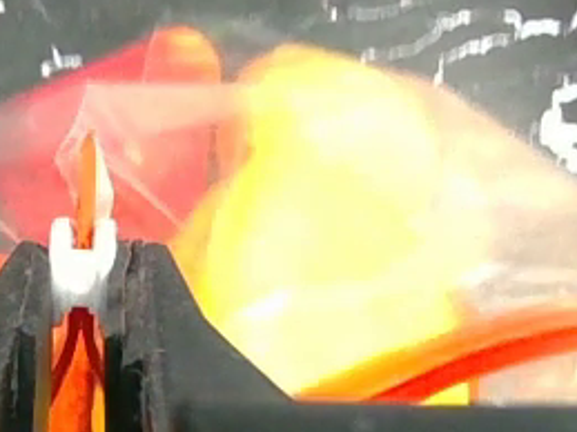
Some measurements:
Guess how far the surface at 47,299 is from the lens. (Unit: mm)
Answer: 121 millimetres
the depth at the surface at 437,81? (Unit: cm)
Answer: 38.2 centimetres
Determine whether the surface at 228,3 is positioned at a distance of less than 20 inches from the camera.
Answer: yes
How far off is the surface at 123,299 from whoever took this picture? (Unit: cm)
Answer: 13.2 centimetres
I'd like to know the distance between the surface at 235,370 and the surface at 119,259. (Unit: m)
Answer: 0.047 metres
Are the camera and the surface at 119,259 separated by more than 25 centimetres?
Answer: no
